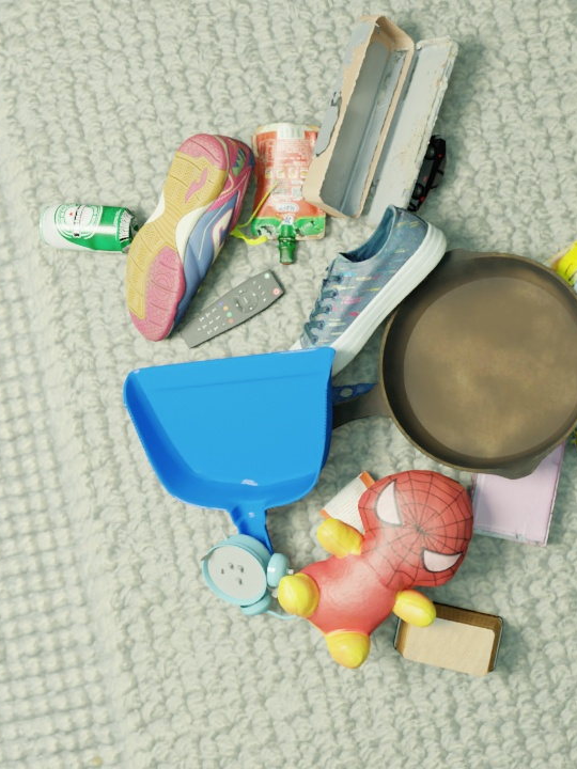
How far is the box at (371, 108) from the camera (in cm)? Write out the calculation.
Edge pixels: (398, 26), (335, 216)
Actual size parallel to the image plane ≈ 21.6 cm
Apparent size = √((398 - 335)² + (216 - 26)²) = 200 px
Focal length ≈ 980 px
Depth = focal length × actual size / apparent size = 980 × 21.6 / 200 = 105.8 cm
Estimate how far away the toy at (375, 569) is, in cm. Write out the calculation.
Edge pixels: (450, 477), (337, 663)
Actual size parallel to the image plane ≈ 22.3 cm
Apparent size = √((450 - 337)² + (663 - 477)²) = 218 px
Depth = focal length × actual size / apparent size = 980 × 22.3 / 218 = 100.2 cm
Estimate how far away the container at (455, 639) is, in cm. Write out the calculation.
Edge pixels: (397, 626), (498, 647)
Actual size parallel to the image plane ≈ 10.9 cm
Apparent size = √((498 - 397)² + (647 - 626)²) = 103 px
Depth = focal length × actual size / apparent size = 980 × 10.9 / 103 = 103.7 cm
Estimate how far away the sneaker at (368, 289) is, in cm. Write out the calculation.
Edge pixels: (415, 214), (294, 350)
Actual size parallel to the image plane ≈ 19.3 cm
Apparent size = √((415 - 294)² + (350 - 214)²) = 182 px
Depth = focal length × actual size / apparent size = 980 × 19.3 / 182 = 103.9 cm
